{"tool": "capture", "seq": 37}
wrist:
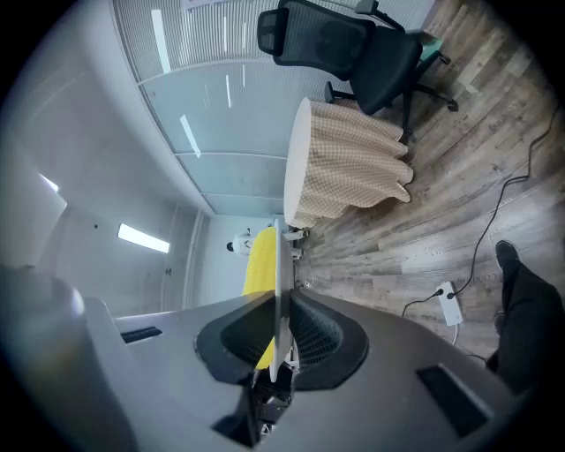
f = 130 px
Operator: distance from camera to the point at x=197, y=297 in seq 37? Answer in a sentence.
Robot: The point at x=197, y=297 in seq 37 is at a depth of 2.87 metres.
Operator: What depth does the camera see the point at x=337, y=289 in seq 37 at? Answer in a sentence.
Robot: The distance between the lens and the point at x=337, y=289 in seq 37 is 1.46 metres.
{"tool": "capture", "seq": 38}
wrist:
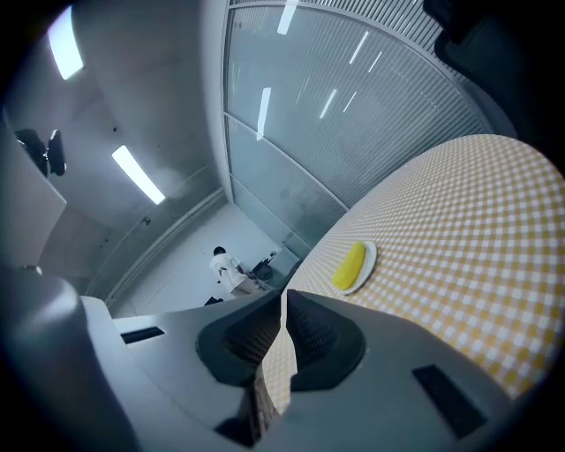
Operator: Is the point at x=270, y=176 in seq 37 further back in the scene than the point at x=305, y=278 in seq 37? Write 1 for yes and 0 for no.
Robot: 0
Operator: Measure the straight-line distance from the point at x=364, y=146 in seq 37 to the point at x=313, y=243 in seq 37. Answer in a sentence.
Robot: The point at x=364, y=146 in seq 37 and the point at x=313, y=243 in seq 37 are 1.97 metres apart.
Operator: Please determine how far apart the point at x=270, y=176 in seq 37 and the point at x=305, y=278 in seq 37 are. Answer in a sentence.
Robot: As the crow flies, the point at x=270, y=176 in seq 37 to the point at x=305, y=278 in seq 37 is 2.11 metres.
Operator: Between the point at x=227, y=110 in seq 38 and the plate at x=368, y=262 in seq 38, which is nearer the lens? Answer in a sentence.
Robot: For the plate at x=368, y=262 in seq 38 versus the point at x=227, y=110 in seq 38, closer to the camera is the plate at x=368, y=262 in seq 38.
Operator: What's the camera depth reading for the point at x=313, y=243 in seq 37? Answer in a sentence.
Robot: The image puts the point at x=313, y=243 in seq 37 at a depth of 2.41 metres.
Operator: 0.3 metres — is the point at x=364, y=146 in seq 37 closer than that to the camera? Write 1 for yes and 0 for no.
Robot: 0
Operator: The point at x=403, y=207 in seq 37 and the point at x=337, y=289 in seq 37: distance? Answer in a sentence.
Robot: The point at x=403, y=207 in seq 37 and the point at x=337, y=289 in seq 37 are 1.17 metres apart.
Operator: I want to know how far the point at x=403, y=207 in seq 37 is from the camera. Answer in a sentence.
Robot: The depth of the point at x=403, y=207 in seq 37 is 0.74 metres.
